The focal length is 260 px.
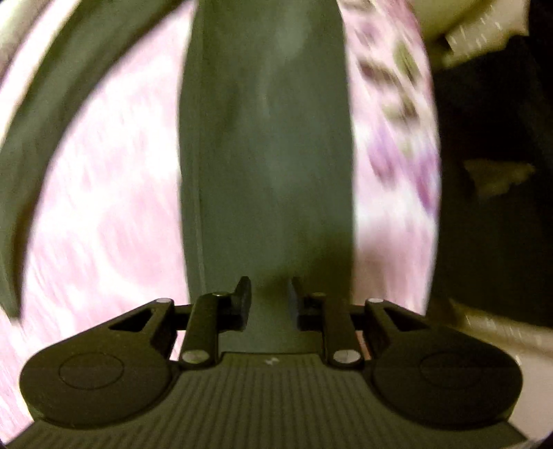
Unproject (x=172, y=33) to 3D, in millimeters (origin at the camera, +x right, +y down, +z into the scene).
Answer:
(-130, -244, 237)

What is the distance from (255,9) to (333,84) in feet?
0.47

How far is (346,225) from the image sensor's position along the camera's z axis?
23.9 centimetres

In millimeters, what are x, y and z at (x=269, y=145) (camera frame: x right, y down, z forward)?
(-6, -76, 232)

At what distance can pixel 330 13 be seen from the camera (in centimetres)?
24.6

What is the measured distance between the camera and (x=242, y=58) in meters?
0.23

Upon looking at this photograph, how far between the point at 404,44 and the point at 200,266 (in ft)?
1.24

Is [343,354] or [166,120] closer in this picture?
[343,354]

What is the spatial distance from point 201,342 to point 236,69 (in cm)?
25.4

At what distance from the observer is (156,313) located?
8.3 cm

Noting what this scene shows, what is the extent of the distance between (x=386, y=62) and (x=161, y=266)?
347 mm

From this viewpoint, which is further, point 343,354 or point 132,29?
point 132,29

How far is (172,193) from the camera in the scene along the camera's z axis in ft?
0.76

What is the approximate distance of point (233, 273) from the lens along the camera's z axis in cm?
21.8

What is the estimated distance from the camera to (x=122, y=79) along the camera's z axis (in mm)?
230

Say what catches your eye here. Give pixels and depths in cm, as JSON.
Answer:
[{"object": "dark grey-green fabric garment", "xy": [266, 155], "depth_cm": 23.2}, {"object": "pink patterned bedspread", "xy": [104, 207], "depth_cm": 22.6}]

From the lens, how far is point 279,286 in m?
0.22
